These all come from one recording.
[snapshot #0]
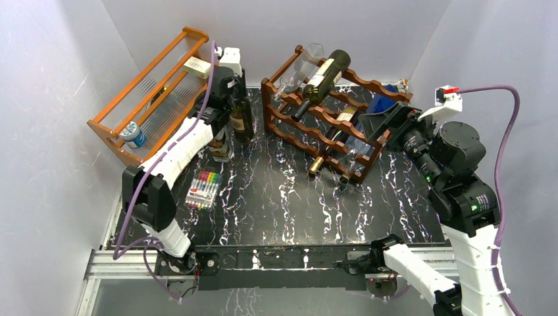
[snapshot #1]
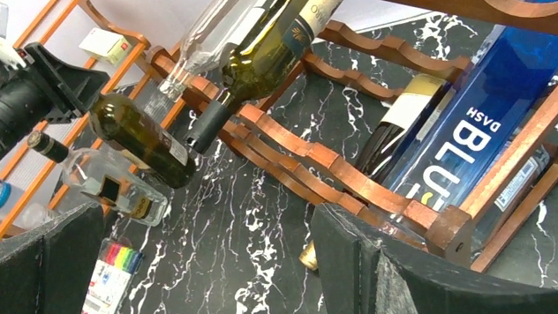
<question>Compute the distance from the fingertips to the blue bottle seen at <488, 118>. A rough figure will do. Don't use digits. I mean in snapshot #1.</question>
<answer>thirty-two centimetres</answer>
